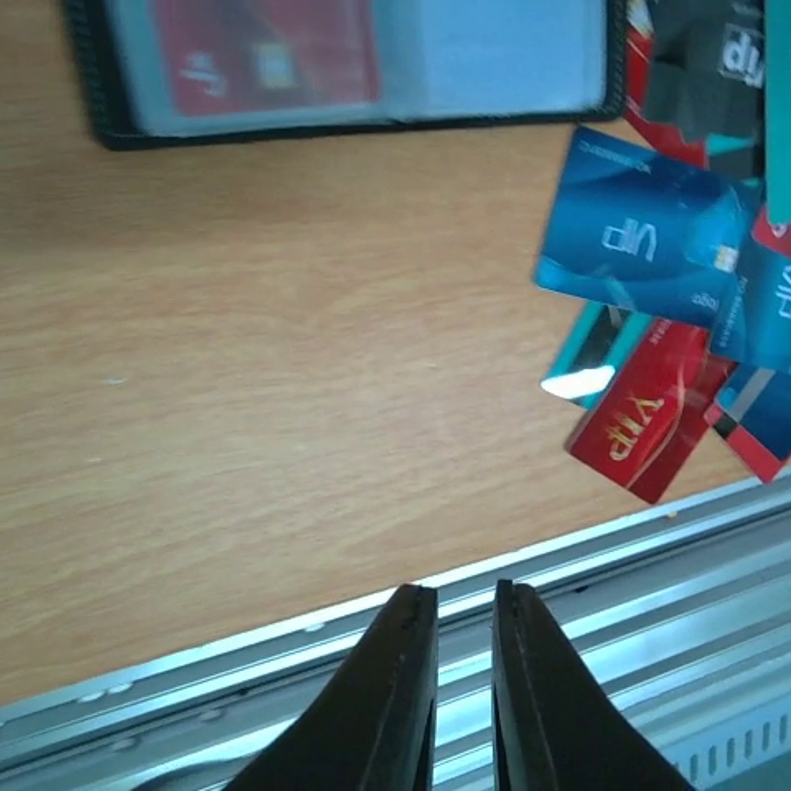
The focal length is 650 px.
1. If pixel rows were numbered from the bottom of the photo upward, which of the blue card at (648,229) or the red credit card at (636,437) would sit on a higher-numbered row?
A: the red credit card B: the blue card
B
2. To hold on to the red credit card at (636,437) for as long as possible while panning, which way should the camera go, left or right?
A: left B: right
B
